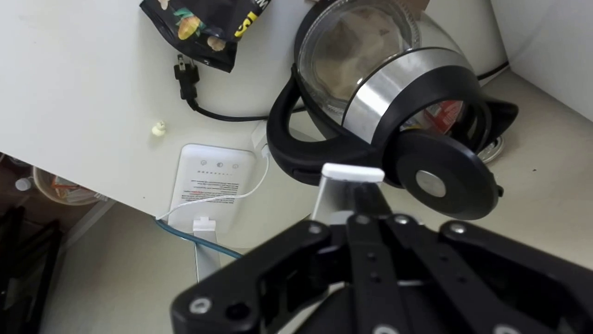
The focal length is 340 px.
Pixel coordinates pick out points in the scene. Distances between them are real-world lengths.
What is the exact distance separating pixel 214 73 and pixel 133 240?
876mm

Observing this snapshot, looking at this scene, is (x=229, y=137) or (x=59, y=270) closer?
(x=229, y=137)

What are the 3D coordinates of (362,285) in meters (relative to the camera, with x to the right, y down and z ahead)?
(0.016, 0.029, 0.086)

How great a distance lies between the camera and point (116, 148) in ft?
1.506

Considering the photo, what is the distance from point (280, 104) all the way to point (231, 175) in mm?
186

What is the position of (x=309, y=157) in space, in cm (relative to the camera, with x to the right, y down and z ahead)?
(1.0, -1.0, 30.9)

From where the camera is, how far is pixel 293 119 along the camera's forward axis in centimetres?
50.5

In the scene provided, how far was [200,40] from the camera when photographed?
335 millimetres

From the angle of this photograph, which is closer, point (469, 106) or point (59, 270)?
point (469, 106)

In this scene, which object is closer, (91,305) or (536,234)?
(536,234)

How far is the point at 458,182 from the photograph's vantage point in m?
0.249

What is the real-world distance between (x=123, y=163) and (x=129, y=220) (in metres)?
0.820

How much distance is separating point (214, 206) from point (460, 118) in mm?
392

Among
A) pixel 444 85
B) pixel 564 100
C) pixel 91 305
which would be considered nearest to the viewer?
pixel 444 85

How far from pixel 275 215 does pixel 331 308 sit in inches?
21.89

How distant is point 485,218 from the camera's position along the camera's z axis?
18.60 inches

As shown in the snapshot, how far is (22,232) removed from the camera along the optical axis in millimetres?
1376

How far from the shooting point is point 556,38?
380mm

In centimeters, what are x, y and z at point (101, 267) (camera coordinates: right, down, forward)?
(-66.2, 33.2, 113.8)

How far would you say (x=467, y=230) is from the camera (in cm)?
11.8

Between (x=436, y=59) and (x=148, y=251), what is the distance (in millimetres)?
980

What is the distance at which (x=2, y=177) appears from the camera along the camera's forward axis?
0.781 metres

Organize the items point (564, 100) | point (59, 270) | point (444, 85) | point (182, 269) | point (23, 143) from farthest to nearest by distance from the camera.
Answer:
point (59, 270), point (182, 269), point (564, 100), point (23, 143), point (444, 85)
